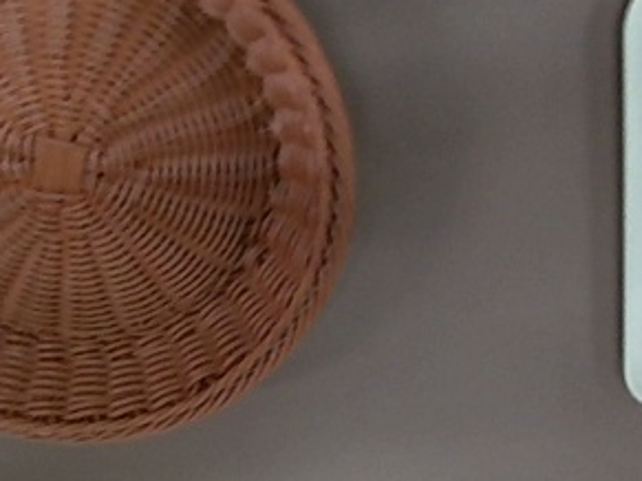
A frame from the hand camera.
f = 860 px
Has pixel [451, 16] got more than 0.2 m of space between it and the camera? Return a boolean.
True
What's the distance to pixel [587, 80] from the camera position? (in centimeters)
44.6 cm.
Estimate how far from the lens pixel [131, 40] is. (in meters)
0.414 m.
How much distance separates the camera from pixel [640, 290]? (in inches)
19.5 in.
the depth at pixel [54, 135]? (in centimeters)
43.2 cm.
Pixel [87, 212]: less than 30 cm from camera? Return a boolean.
False
